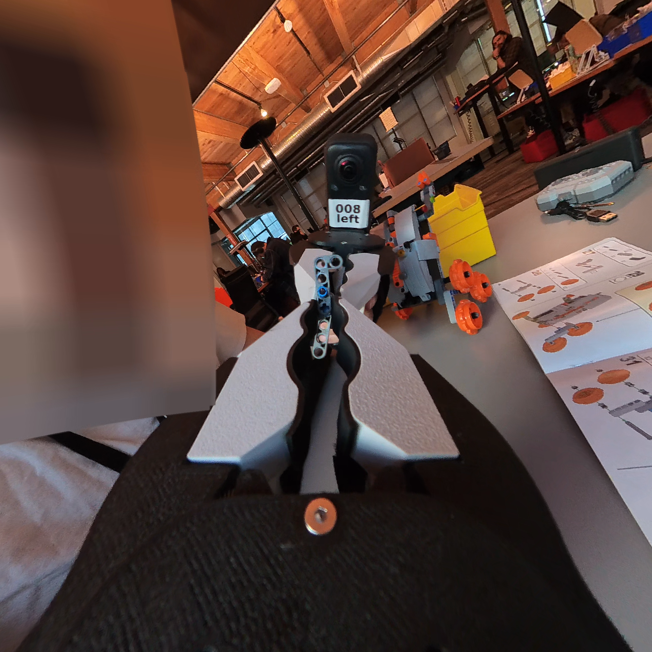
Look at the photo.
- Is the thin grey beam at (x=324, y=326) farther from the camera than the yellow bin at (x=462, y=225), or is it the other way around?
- Comparing the thin grey beam at (x=324, y=326) with the yellow bin at (x=462, y=225), the object at greater depth is the yellow bin.
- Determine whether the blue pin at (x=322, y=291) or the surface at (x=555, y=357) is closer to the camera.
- Looking at the blue pin at (x=322, y=291) and the surface at (x=555, y=357), the camera sits closer to the blue pin at (x=322, y=291).
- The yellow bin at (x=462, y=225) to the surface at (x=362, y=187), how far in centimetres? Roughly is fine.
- The distance of the yellow bin at (x=462, y=225) from the surface at (x=362, y=187) is about 25 centimetres.
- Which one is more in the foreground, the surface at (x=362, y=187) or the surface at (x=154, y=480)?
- In the comparison between the surface at (x=362, y=187) and the surface at (x=154, y=480), the closer to the camera is the surface at (x=154, y=480).
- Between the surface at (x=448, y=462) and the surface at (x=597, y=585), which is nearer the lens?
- Between the surface at (x=448, y=462) and the surface at (x=597, y=585), the nearer to the camera turns out to be the surface at (x=448, y=462).
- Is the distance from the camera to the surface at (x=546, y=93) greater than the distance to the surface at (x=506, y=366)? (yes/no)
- yes
